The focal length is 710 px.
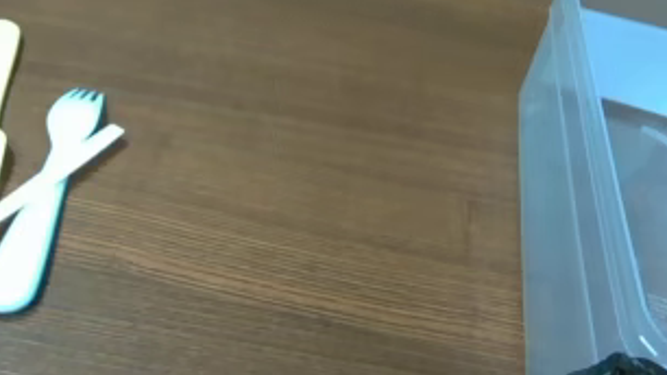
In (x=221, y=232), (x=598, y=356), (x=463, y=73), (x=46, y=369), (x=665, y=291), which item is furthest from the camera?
(x=463, y=73)

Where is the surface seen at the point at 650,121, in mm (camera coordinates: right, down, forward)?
(208, -45, 481)

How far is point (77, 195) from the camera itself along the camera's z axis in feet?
1.084

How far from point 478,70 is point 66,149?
0.288 m

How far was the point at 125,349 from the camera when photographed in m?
0.276

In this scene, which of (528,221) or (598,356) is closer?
(598,356)

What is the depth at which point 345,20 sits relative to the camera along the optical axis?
1.693ft

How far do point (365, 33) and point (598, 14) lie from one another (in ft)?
0.505

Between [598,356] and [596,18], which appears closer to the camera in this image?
[598,356]

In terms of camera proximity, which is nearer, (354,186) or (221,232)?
(221,232)

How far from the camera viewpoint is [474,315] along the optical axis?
1.083 feet

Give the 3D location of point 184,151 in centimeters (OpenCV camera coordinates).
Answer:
(-8.0, -1.9, 37.1)

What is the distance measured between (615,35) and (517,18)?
13.4 centimetres

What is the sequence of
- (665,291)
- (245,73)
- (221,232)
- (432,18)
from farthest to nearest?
(432,18) > (245,73) > (665,291) > (221,232)

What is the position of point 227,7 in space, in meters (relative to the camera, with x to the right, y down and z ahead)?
(-0.076, -0.129, 0.495)

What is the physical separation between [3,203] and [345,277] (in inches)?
6.30

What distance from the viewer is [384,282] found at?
13.10 inches

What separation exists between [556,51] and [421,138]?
90mm

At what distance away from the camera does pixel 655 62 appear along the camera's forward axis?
18.07 inches

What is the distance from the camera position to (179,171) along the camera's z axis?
35.9 centimetres

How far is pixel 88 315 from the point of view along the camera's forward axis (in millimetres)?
284

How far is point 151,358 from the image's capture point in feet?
0.906

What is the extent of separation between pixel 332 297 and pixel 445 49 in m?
0.258
